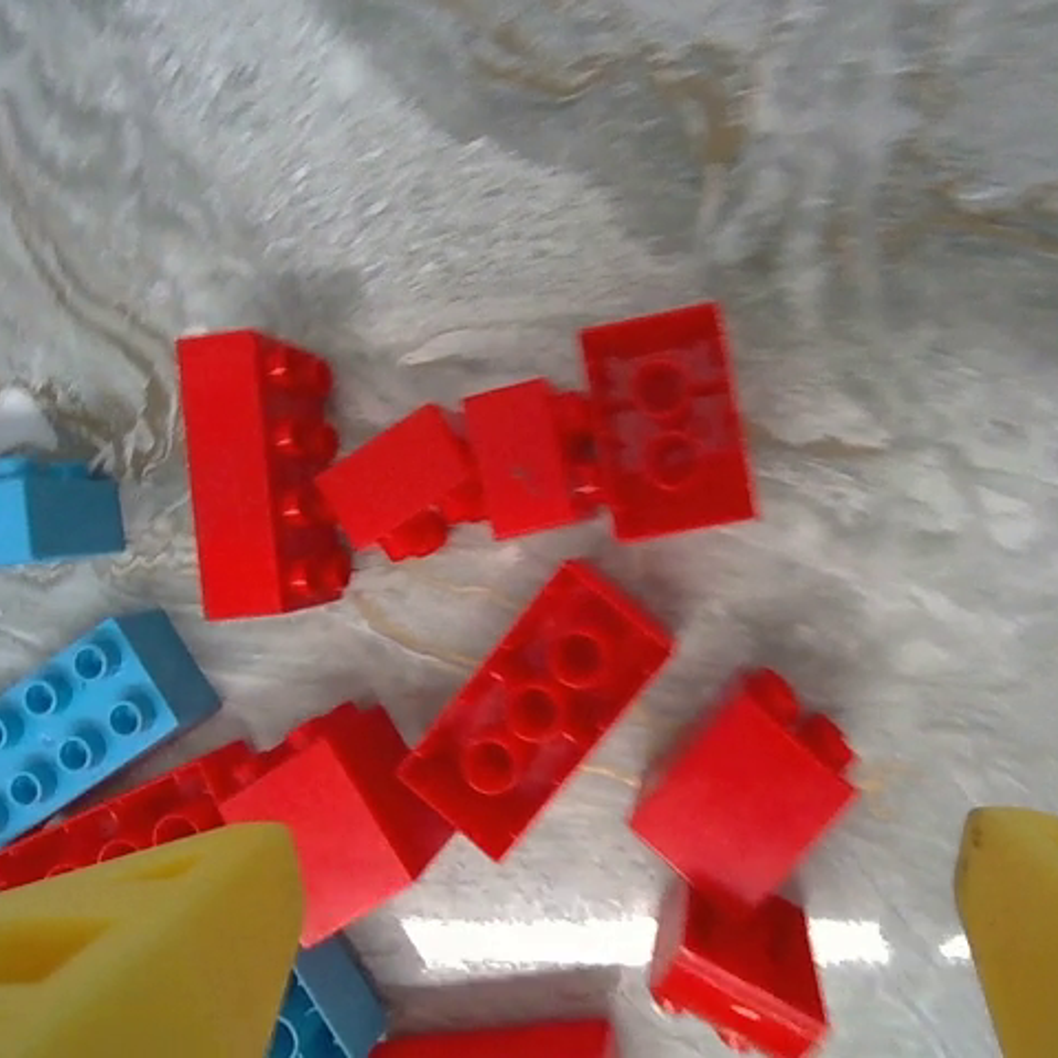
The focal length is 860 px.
| the red brick real width | 0.046 m |
